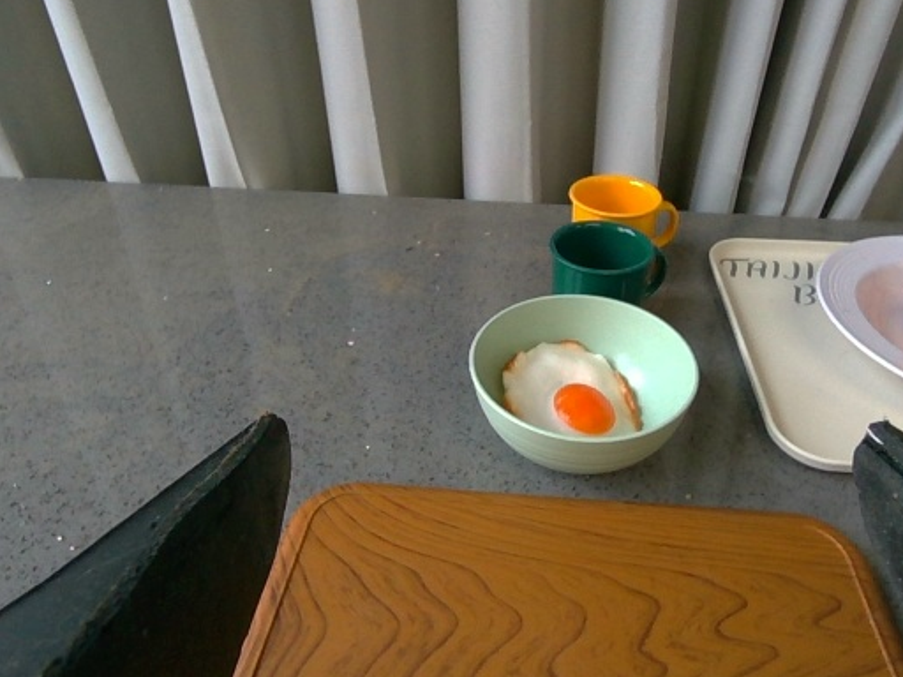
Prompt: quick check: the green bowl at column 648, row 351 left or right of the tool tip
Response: From what I can see, right.

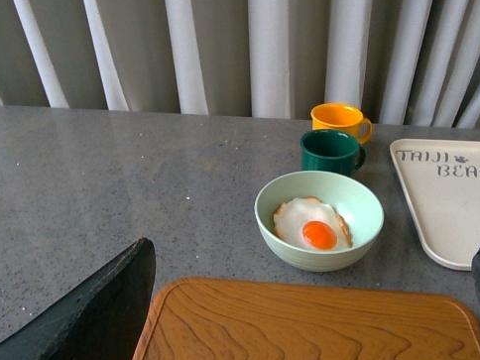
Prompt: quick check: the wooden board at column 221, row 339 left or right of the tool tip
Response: From what I can see, left.

